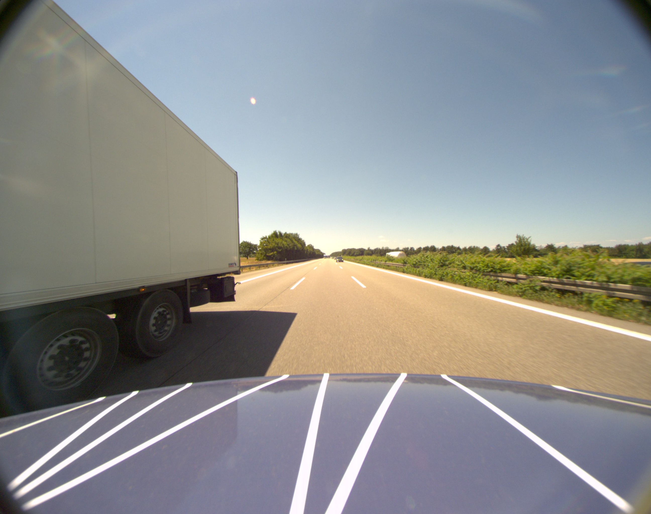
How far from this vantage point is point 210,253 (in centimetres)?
509

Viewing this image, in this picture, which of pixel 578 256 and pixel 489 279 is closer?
pixel 578 256

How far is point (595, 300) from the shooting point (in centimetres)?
572

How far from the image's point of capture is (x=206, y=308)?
5.13 meters

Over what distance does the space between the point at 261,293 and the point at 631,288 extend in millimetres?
11644

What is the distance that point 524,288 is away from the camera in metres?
8.12

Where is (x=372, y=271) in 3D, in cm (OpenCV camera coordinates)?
(441, 120, 2201)

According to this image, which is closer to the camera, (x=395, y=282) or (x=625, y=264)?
(x=625, y=264)

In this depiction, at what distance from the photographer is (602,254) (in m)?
7.24

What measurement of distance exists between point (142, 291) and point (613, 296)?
384 inches

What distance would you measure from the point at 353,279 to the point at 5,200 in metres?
14.3

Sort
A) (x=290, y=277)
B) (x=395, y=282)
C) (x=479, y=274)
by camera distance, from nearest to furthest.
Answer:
(x=479, y=274), (x=395, y=282), (x=290, y=277)

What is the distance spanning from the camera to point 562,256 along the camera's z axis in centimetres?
757

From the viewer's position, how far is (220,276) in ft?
18.5

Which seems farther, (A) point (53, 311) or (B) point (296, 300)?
(B) point (296, 300)

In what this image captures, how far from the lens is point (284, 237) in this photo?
7032cm

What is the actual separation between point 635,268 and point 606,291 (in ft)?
6.17

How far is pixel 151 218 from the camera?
3.40 m

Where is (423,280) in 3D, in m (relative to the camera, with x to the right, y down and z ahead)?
(5.94, 1.28, 14.08)

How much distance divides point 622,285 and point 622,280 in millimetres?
112

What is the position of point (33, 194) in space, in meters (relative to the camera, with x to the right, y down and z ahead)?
(-2.61, -0.58, 2.04)

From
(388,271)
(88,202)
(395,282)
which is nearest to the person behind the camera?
(88,202)

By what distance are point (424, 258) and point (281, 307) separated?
1228 centimetres
